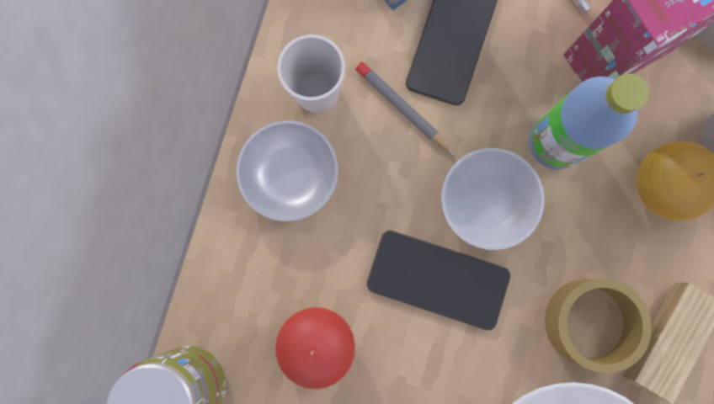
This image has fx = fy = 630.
- Can you tell how far the cup at x=312, y=71 is from the camera? Roughly is fine. Use a full sentence.
- Along the camera's viewing axis, the cup at x=312, y=71 is 70 centimetres out.
- Let me know the depth of the phone at x=439, y=279. Roughly is fine. Use a full sentence.
- From the lens, the phone at x=439, y=279 is about 68 centimetres away.
- Determine whether the marker at x=402, y=105 is positioned farther from the camera than the spot at x=216, y=148. Answer yes or no.
- no
- The bowl at x=287, y=171 — depth? Roughly is fine. Use a full sentence.
- The bowl at x=287, y=171 lies at roughly 69 centimetres from the camera.
